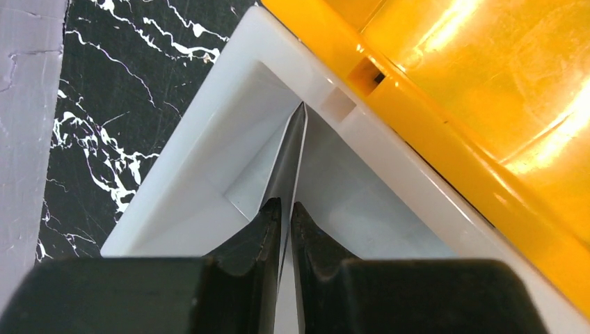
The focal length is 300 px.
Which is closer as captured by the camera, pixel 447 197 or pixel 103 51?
pixel 447 197

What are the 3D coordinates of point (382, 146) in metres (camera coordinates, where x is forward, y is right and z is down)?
(0.075, 0.023, -0.006)

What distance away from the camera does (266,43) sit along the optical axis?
7.8 centimetres

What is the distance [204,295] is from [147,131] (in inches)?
7.60

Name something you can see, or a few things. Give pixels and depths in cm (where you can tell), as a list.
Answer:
- thin pale credit card (291, 154): 14.2 cm
- grey-white plastic bin (209, 160)

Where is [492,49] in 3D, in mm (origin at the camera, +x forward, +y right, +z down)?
(122, 83, -49)

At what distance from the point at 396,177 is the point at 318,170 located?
9.0cm

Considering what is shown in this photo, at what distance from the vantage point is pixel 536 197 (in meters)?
0.13

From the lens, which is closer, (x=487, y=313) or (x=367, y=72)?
(x=487, y=313)

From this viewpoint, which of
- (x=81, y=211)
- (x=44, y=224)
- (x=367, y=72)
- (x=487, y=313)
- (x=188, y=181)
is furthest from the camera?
(x=44, y=224)

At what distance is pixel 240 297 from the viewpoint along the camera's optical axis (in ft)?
0.16

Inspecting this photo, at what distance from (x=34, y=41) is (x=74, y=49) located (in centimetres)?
2.3

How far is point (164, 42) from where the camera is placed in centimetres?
18.1

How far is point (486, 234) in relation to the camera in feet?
0.24

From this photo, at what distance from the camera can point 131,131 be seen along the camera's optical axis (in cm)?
21.0

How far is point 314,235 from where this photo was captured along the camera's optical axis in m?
0.10

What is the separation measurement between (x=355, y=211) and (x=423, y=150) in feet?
0.32

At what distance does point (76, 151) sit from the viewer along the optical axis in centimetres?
23.7
